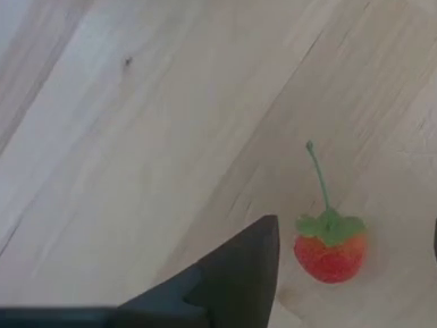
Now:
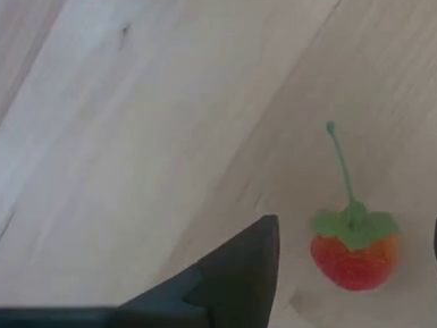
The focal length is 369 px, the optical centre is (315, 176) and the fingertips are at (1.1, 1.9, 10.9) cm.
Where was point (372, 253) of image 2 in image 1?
[345, 249]
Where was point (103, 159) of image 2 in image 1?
[106, 176]
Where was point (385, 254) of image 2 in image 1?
[356, 250]
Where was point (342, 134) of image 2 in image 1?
[318, 151]
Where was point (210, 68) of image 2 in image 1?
[204, 97]
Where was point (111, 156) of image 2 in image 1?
[113, 173]
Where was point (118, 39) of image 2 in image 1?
[121, 69]
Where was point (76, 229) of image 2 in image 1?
[79, 239]
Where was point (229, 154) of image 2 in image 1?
[222, 170]
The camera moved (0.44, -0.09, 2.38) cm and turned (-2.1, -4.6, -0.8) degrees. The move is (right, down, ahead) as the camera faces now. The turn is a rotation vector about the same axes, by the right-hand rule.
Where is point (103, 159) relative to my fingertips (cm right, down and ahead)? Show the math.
Same point in image 1: (106, 176)
Lens distortion: small
With the camera's turn undone = (106, 176) rotated by (2.1, 4.6, 0.8) degrees = (143, 160)
Parallax in x = 143 - 103 = 40 px
Pixels from centre = 143 - 315 = -172 px
Depth = (focal length * move right - pixels from centre * move ahead) / parallax = (369 * 0.44 - (-172) * 2.38) / 40 = (162.36 - (-409.36)) / 40 = 571.72 / 40 = 14.3 cm
Right of the camera = (x - centre x) * depth / focal length = (103 - 315) * 14.3 / 369 = -8.2 cm
Down from the camera = (y - centre y) * depth / focal length = (159 - 176) * 14.3 / 369 = -0.7 cm
Offset = (right, down, depth) - fingertips = (-8.2, -0.7, 14.3) - (1.1, 1.9, 10.9) = (-9.3, -2.6, 3.4) cm
If I closed now, would that point be between the fingertips? no
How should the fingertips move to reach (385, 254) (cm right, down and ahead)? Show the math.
Same point in image 1: (356, 250)
Lens distortion: small
With the camera's turn undone = (356, 250) rotated by (2.1, 4.6, 0.8) degrees = (385, 238)
Parallax in y = 238 - 254 = -16 px
Pixels from centre = 238 - 176 = 62 px
Depth = (focal length * move down - pixels from centre * move ahead) / parallax = (369 * (-0.09) - 62 * 2.38) / (-16) = (-33.21 - 147.56) / (-16) = -180.77 / (-16) = 11.3 cm
Right of the camera = (x - centre x) * depth / focal length = (385 - 315) * 11.3 / 369 = 2.1 cm
Down from the camera = (y - centre y) * depth / focal length = (254 - 176) * 11.3 / 369 = 2.4 cm
Offset = (right, down, depth) - fingertips = (2.1, 2.4, 11.3) - (1.1, 1.9, 10.9) = (1.0, 0.5, 0.4) cm
If I closed now, would that point be between the fingertips? yes
